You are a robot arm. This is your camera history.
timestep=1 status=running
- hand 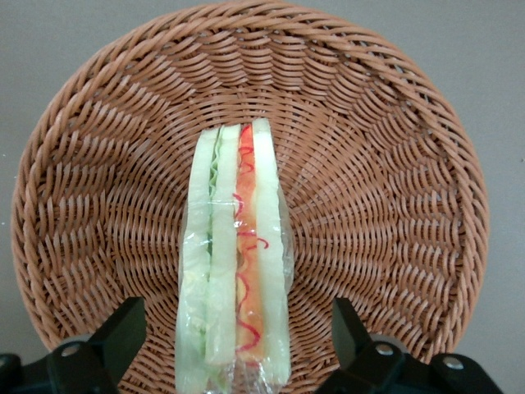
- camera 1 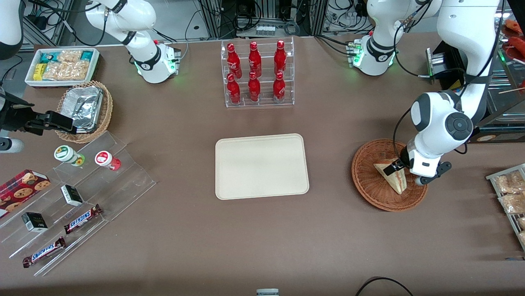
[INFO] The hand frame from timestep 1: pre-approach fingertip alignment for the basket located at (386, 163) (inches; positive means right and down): [+3.9, -2.7]
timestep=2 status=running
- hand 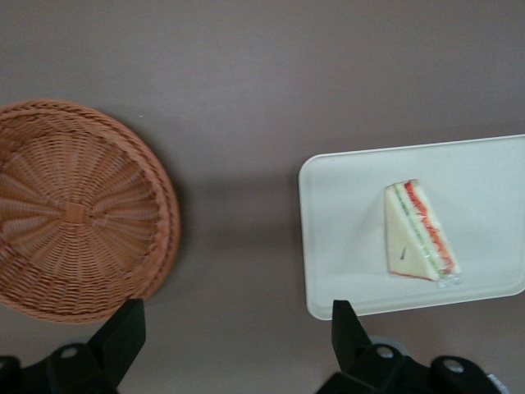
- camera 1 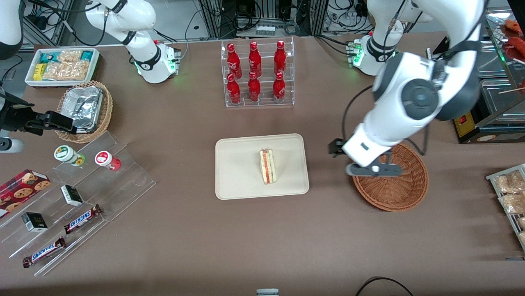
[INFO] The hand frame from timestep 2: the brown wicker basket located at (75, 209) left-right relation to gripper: left
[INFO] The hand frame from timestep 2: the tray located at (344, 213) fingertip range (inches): 13.5
